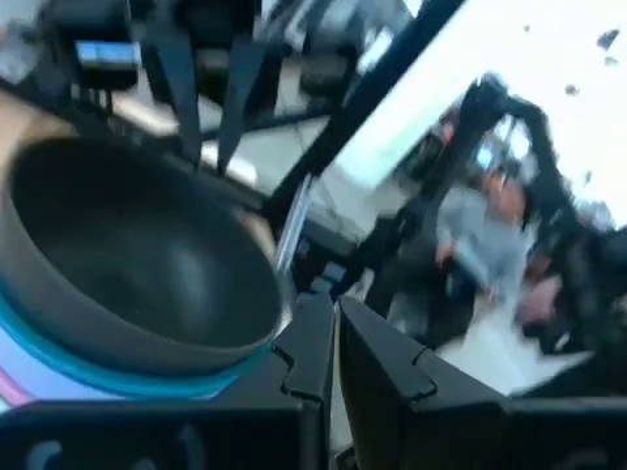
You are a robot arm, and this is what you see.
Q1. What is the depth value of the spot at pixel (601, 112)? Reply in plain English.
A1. In this image, the depth of the spot at pixel (601, 112) is roughly 3900 millimeters.

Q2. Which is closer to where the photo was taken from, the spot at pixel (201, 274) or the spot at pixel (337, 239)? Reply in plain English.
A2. Comparing how far the spot at pixel (201, 274) and the spot at pixel (337, 239) are from the camera, the nearer is the spot at pixel (201, 274).

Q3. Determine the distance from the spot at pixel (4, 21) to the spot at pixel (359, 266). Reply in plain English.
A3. The vector from the spot at pixel (4, 21) to the spot at pixel (359, 266) has a length of 688 millimeters.

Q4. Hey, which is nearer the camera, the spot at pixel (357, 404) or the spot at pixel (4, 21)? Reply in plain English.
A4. Checking the spot at pixel (357, 404) against the spot at pixel (4, 21), the one with less depth is the spot at pixel (357, 404).

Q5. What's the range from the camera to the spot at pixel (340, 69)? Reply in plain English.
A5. The estimated depth of the spot at pixel (340, 69) from the camera is 283 millimeters.

